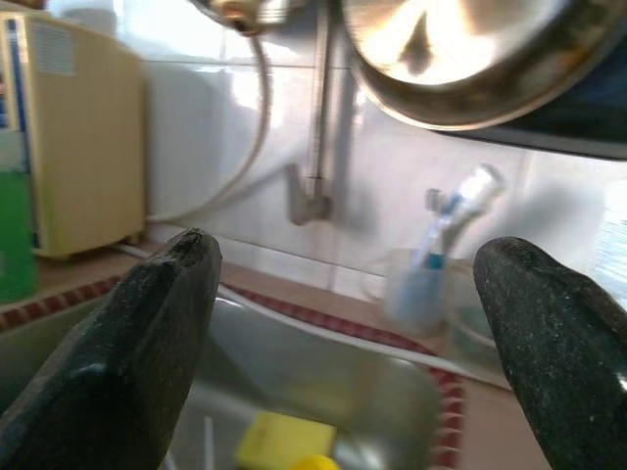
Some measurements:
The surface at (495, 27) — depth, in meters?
0.308m
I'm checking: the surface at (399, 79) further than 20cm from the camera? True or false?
True
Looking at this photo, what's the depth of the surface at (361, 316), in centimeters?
44.3cm
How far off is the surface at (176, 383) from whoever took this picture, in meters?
0.071m
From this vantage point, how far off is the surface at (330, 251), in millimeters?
497mm
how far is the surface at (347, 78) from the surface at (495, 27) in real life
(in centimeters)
17.3cm
